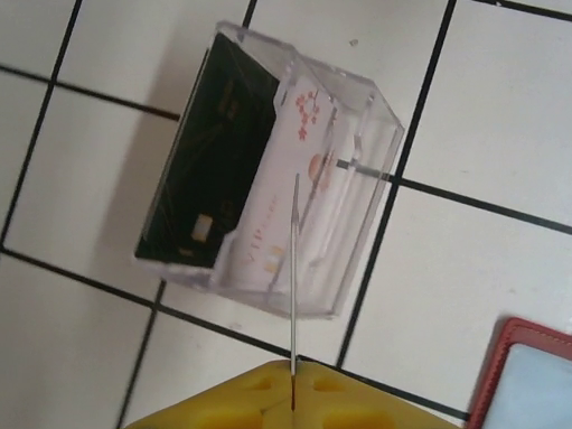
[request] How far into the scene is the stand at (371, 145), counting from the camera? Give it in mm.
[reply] Its depth is about 223 mm.
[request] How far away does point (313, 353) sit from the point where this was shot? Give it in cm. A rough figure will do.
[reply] 22 cm.
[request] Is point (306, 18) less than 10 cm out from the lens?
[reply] No
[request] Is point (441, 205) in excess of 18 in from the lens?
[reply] No
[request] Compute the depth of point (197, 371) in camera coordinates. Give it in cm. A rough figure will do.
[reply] About 23 cm.
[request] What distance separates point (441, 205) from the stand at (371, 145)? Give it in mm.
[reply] Roughly 46 mm in a straight line.
